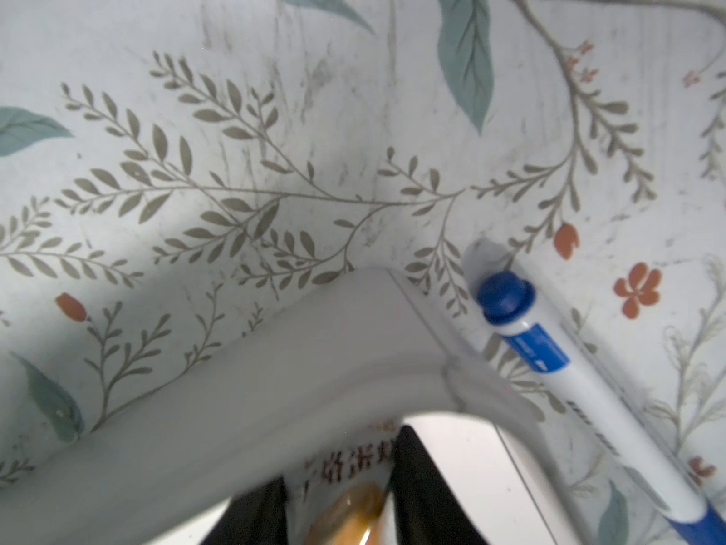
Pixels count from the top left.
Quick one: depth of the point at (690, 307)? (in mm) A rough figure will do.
Around 109 millimeters
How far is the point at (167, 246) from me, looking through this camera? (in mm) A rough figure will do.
Around 88 millimeters
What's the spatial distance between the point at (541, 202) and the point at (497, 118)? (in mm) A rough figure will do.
Around 27 millimeters
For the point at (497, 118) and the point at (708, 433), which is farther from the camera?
The point at (708, 433)
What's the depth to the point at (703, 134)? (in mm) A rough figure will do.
Around 96 millimeters
